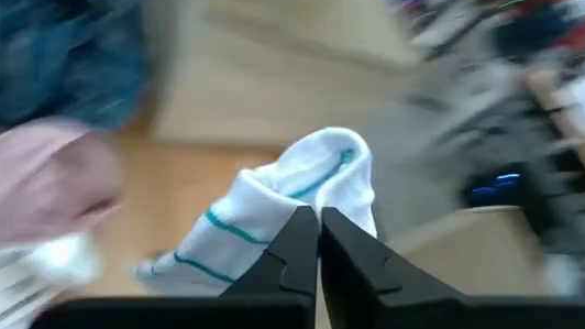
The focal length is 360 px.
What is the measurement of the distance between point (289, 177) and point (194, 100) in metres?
0.294

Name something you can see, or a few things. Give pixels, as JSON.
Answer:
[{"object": "sock", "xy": [279, 215]}]

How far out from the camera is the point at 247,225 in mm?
114

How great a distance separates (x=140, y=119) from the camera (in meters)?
0.433

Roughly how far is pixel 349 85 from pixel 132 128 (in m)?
0.263

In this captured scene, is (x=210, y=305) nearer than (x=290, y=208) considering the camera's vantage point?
Yes

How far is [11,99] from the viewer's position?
26.4 centimetres

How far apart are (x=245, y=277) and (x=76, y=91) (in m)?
0.289

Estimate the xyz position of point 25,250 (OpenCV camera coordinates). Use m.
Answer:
(-0.180, 0.058, 0.231)

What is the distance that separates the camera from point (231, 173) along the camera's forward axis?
1.573 feet

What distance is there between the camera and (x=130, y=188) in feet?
1.256

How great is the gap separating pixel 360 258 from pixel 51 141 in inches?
10.61

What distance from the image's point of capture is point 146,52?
0.325 meters

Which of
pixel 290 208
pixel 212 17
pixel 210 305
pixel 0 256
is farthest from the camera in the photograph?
pixel 212 17

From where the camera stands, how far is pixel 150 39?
0.333m

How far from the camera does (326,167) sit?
0.380 feet

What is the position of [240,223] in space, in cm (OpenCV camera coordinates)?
(-1.7, 1.9, 11.4)
